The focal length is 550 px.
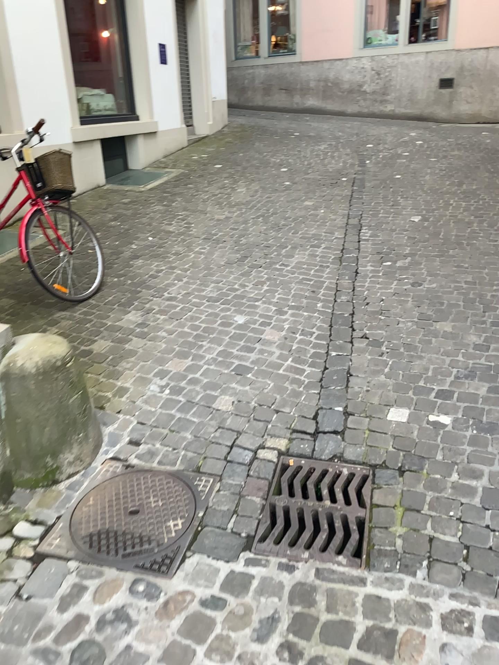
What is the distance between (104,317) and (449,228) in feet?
10.3

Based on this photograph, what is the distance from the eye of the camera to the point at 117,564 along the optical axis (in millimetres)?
1866

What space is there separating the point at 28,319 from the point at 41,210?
0.72 metres

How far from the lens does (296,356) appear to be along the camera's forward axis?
10.2 ft

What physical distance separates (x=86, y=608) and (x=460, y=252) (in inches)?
147

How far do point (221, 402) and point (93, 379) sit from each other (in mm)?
620

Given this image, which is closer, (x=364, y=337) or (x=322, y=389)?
(x=322, y=389)

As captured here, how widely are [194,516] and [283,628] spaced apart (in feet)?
1.85

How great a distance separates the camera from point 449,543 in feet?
6.11

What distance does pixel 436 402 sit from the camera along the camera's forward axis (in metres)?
2.59

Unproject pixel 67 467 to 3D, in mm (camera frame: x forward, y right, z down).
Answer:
(2287, -751, 591)

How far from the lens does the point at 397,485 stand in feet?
7.04

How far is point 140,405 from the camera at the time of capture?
2693 mm

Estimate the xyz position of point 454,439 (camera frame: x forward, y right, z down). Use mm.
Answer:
(2340, 877, 484)

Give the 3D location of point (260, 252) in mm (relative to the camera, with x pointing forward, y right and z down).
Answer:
(4555, 95, -606)

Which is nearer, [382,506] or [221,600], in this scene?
[221,600]

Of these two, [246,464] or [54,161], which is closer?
[246,464]

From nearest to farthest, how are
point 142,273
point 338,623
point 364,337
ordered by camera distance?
point 338,623
point 364,337
point 142,273

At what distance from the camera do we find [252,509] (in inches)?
82.3

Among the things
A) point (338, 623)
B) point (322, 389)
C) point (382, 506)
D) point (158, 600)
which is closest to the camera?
point (338, 623)

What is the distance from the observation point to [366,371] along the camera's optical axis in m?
2.92

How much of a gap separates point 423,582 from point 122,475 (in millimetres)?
1219

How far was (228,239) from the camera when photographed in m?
4.84
